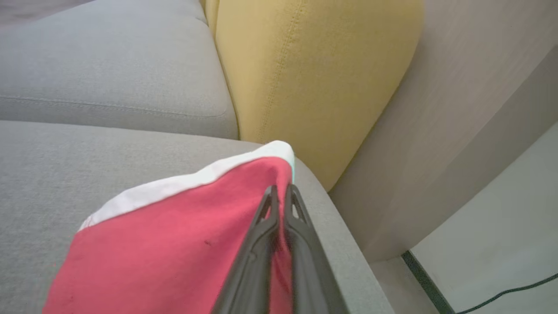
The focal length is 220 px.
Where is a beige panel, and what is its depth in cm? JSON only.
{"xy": [458, 108], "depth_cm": 39.6}
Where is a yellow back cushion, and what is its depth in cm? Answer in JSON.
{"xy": [314, 74], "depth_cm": 39.6}
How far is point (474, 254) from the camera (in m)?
0.578
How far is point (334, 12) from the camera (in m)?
0.344
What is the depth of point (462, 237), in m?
0.606
